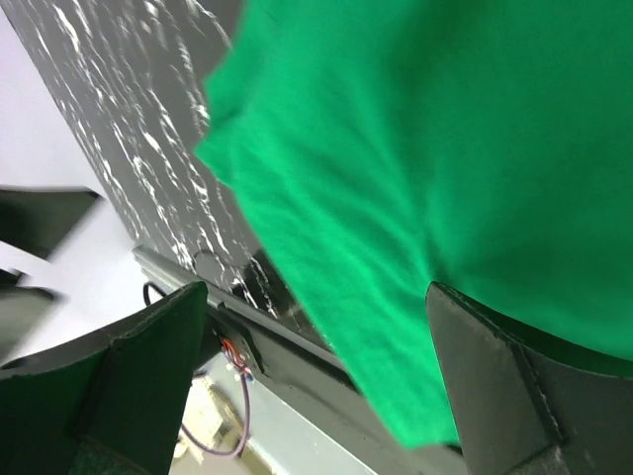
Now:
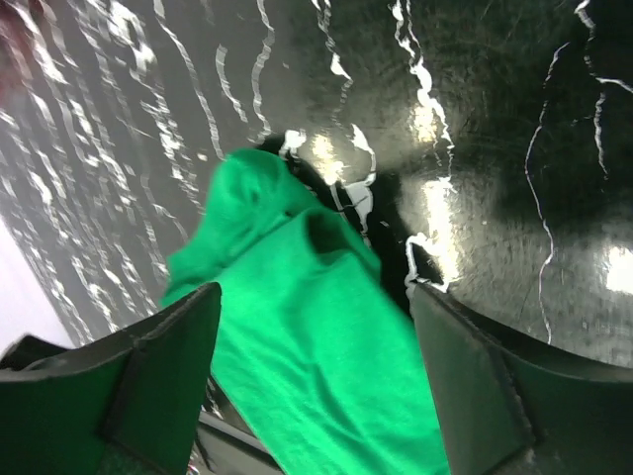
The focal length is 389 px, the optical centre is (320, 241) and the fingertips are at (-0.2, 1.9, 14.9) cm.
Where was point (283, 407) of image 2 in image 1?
[363, 295]
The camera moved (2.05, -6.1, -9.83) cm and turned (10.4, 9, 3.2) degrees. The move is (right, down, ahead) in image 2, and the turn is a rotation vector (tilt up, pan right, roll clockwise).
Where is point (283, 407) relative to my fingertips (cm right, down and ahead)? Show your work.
Match in image 1: (363, 295)
Lens distortion: small
Without the rotation = (363, 295) rotated by (-10.4, -9, -3.2) degrees = (307, 368)
Shift in y = 368 − 407 = -39 px
Pixels from centre = 368 − 241 = 127 px
Depth = (focal length × move down − pixels from centre × move ahead) / shift = (389 × (-6.1) − 127 × (-9.83)) / (-39) = (-2372.9 − (-1248.41)) / (-39) = -1124.49 / (-39) = 28.8 cm
Right of the camera = (x − centre x) × depth / focal length = (283 − 320) × 28.8 / 389 = -2.7 cm
Down from the camera = (y − centre y) × depth / focal length = (407 − 241) × 28.8 / 389 = 12.3 cm
Offset = (right, down, depth) − fingertips = (-2.7, 12.3, 28.8) − (-0.2, 1.9, 14.9) = (-2.5, 10.4, 13.9) cm
Would the fingertips close on that exact spot? no
